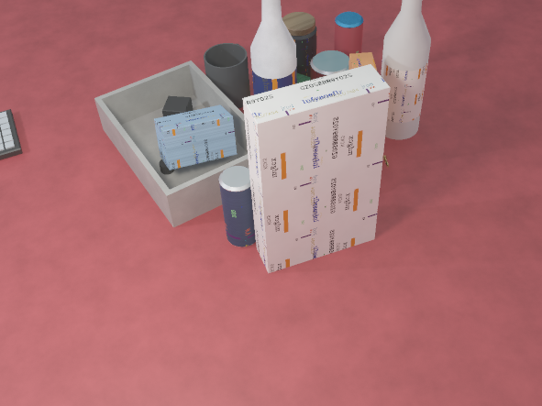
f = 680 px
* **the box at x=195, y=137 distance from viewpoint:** 112.8 centimetres
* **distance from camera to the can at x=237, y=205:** 100.0 centimetres
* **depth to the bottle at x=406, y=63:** 111.2 centimetres
